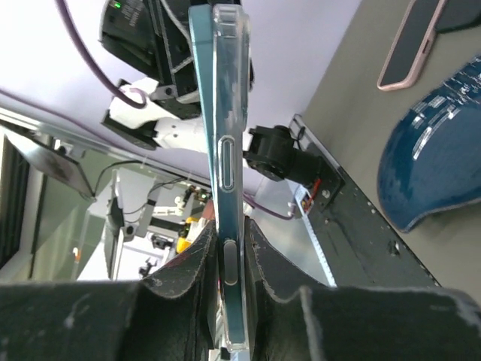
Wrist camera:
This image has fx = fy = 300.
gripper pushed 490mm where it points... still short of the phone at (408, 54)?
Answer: No.
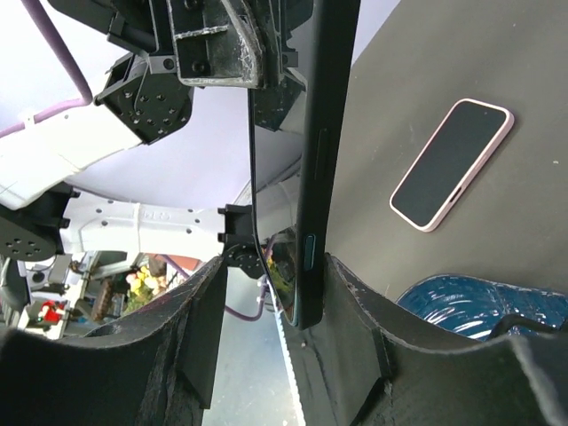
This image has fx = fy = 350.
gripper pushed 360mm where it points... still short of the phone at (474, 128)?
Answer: No.
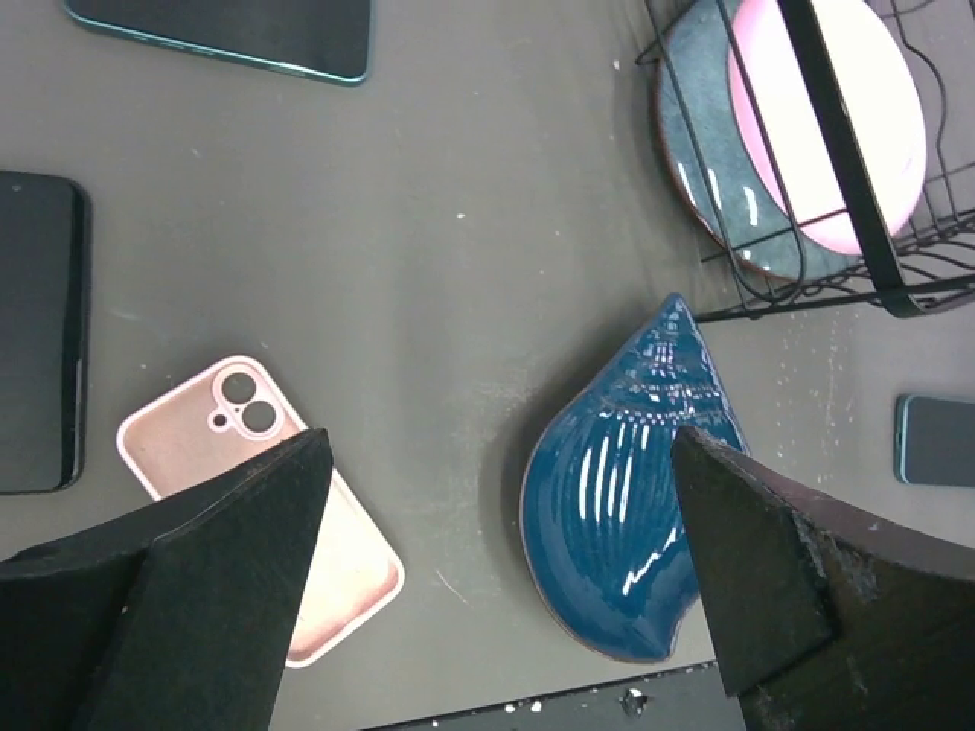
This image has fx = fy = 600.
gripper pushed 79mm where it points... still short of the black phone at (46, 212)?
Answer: Yes.
